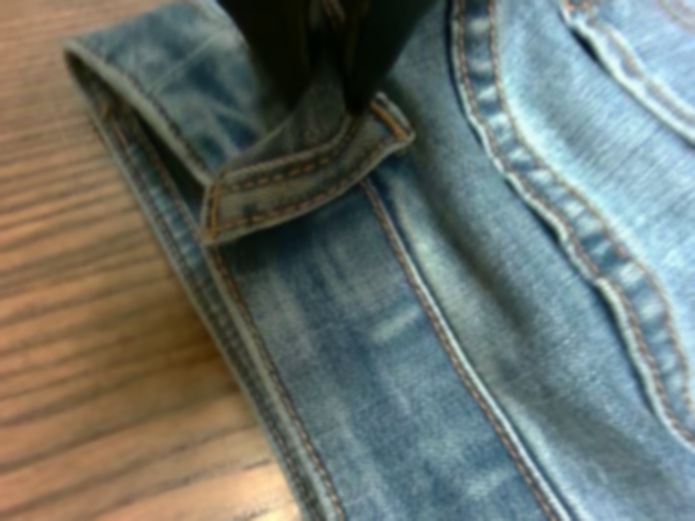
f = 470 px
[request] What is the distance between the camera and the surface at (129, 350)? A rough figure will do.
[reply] 11 cm
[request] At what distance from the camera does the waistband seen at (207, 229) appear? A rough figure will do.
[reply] 12 cm
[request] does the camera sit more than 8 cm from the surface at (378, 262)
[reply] yes
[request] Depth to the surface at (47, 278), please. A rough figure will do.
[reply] 11 cm
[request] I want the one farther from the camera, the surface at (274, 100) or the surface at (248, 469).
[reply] the surface at (274, 100)
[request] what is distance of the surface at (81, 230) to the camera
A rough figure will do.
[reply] 12 cm
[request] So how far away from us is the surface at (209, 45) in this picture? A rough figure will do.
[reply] 13 cm
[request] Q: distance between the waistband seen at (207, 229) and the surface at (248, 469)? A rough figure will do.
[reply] 6 cm
